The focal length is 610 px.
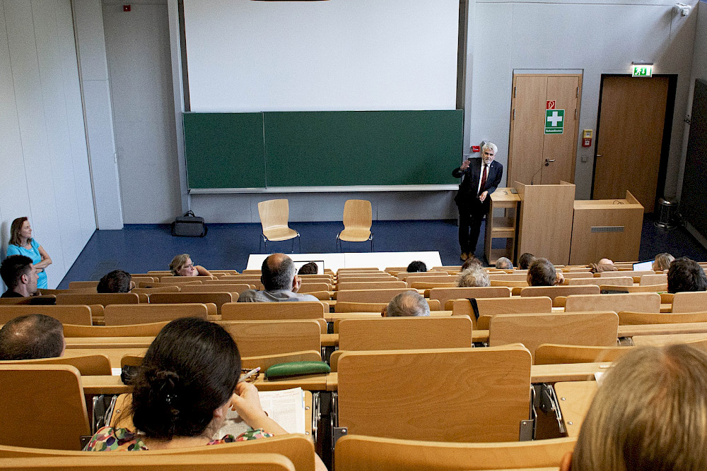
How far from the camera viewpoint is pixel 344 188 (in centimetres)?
1027

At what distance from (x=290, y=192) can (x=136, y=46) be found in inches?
135

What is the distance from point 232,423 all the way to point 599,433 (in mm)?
1282

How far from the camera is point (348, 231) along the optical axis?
29.7ft

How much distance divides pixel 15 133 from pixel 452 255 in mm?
5955

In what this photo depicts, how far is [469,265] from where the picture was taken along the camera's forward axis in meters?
5.28

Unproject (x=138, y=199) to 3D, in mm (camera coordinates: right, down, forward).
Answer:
(-3713, -624, 10469)

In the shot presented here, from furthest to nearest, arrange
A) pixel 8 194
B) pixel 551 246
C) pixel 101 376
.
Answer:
pixel 551 246
pixel 8 194
pixel 101 376

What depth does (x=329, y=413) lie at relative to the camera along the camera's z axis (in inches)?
88.4

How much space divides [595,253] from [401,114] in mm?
3777

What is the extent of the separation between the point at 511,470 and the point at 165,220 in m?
9.81

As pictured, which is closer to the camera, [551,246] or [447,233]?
[551,246]

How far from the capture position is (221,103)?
9922 mm

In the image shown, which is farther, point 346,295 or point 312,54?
point 312,54

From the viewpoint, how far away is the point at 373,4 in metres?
9.73

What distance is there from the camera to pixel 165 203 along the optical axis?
34.5 feet

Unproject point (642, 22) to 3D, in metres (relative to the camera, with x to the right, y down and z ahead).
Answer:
(4.83, -3.56, 10.12)

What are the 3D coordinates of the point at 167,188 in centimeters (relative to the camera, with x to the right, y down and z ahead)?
(-321, -82, 1044)

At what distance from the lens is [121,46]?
9.84 metres

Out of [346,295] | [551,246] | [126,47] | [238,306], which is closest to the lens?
[238,306]

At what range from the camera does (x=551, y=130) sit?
10.5m

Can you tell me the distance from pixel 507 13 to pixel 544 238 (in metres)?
4.07

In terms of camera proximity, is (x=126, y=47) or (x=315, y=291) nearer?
(x=315, y=291)
